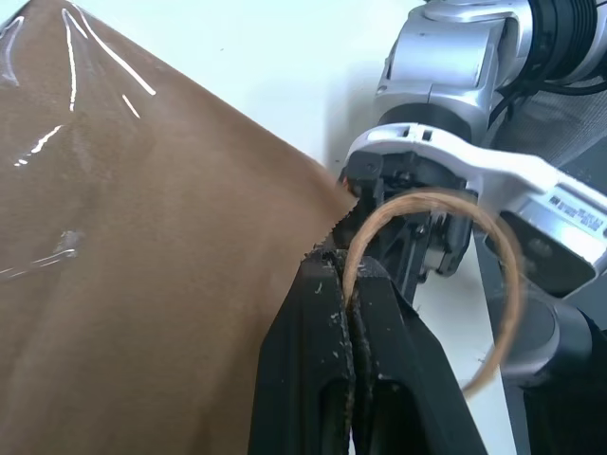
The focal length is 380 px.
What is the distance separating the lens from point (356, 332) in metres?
0.07

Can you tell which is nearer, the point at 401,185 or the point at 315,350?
the point at 315,350

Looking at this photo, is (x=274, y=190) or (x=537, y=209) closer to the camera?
(x=537, y=209)

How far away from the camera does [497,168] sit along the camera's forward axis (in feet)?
0.46

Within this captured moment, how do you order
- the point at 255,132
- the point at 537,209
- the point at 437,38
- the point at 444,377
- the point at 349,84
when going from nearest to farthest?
the point at 444,377 < the point at 537,209 < the point at 437,38 < the point at 255,132 < the point at 349,84

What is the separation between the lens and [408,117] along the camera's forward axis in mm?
168

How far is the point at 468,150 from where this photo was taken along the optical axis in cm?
14.2

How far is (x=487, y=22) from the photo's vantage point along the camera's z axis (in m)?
0.19

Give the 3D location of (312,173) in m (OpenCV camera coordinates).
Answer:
(0.005, -0.033, 0.219)

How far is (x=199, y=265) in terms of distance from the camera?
171 mm

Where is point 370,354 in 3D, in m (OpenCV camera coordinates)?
(0.011, 0.020, 0.060)

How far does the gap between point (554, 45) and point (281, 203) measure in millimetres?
180

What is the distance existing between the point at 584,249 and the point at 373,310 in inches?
4.27

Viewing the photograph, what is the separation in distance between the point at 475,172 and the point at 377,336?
0.342 ft

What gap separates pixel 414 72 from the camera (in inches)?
6.98

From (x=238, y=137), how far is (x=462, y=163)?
0.13 m

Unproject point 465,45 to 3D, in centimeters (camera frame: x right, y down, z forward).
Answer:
(7.7, -8.8, 17.6)

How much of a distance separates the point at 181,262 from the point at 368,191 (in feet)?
0.29

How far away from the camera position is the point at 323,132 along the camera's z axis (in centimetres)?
24.9

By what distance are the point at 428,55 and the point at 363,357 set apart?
164 millimetres

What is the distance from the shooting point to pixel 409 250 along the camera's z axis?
139 mm

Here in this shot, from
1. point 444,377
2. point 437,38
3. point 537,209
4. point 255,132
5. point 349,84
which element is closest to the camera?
point 444,377
